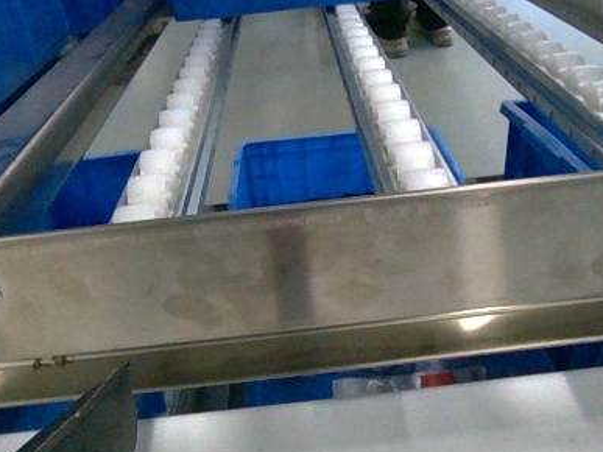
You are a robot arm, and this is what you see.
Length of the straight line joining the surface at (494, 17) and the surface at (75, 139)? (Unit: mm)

430 millimetres

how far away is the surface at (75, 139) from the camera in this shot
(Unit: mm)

441 millimetres

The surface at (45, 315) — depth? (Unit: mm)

280 millimetres

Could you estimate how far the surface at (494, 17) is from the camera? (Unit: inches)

25.1 inches

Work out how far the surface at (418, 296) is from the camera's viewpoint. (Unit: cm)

28.3 centimetres

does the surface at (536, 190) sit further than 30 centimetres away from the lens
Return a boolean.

false

